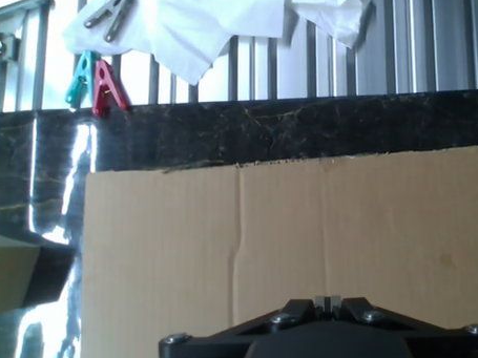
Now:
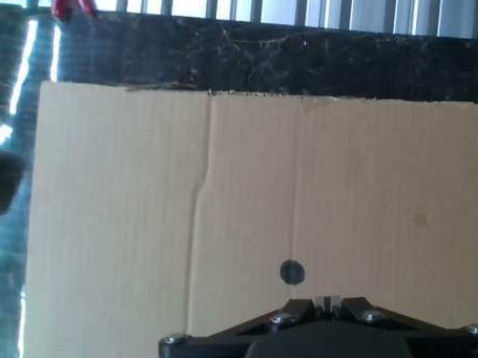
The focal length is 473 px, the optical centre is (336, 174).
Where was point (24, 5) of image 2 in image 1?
[69, 109]
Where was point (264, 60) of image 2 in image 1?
[283, 131]
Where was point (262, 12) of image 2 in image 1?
[277, 90]
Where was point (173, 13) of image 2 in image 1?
[200, 100]
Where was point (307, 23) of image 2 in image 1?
[318, 94]
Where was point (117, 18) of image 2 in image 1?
[149, 110]
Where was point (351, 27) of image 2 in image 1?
[358, 93]
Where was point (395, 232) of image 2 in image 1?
[423, 276]
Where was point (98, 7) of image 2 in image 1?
[132, 103]
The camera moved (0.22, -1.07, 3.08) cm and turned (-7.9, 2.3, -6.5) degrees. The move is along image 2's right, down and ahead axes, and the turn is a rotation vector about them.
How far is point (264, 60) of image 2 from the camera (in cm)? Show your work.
Match in image 1: (283, 131)
Lens distortion: small
Without the rotation = (283, 131) rotated by (7.9, -2.3, 6.5) degrees = (271, 57)
Shift in x = 271 − 264 = 7 px, too small to triangulate
Depth ≈ 42.4 cm
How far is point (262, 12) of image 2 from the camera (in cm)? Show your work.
Match in image 1: (277, 90)
Lens distortion: small
Without the rotation = (277, 90) rotated by (7.9, -2.3, 6.5) degrees = (269, 12)
Shift in x = 269 − 262 = 7 px, too small to triangulate
Depth ≈ 42.7 cm
